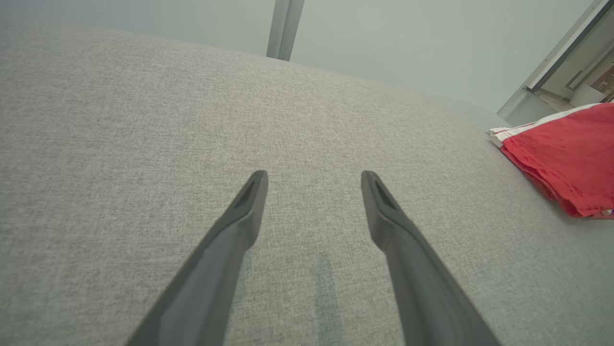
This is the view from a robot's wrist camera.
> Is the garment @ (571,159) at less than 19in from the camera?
yes
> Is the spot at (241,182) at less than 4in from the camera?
no
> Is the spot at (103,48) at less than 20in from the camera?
yes
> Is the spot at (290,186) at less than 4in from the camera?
no
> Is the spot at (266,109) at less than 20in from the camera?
yes
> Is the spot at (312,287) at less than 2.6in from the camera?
no
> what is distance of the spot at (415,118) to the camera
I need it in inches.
12.8
